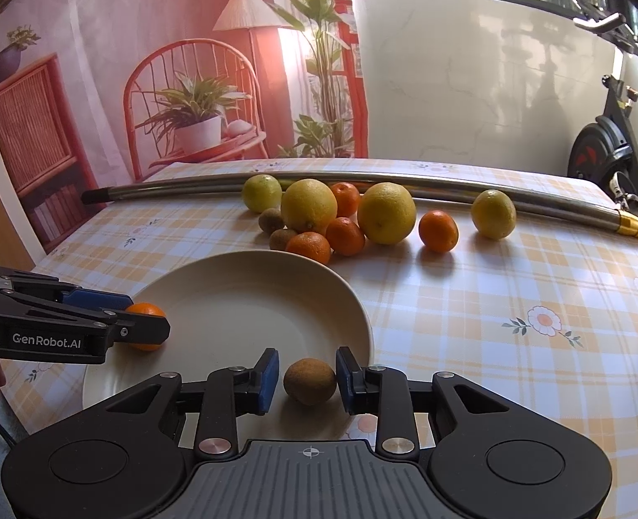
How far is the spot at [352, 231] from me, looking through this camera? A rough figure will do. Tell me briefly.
The camera sees the spot at [352, 231] at a depth of 27cm.
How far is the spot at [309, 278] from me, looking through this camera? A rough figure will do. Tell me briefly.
The camera sees the spot at [309, 278] at a depth of 23cm.
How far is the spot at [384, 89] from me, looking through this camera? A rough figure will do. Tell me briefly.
The camera sees the spot at [384, 89] at a depth of 121cm.
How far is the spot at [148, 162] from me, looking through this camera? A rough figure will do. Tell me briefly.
The camera sees the spot at [148, 162] at a depth of 71cm.
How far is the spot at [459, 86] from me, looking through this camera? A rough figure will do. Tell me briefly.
The camera sees the spot at [459, 86] at a depth of 110cm.
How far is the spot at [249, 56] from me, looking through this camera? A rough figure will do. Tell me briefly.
The camera sees the spot at [249, 56] at a depth of 77cm.
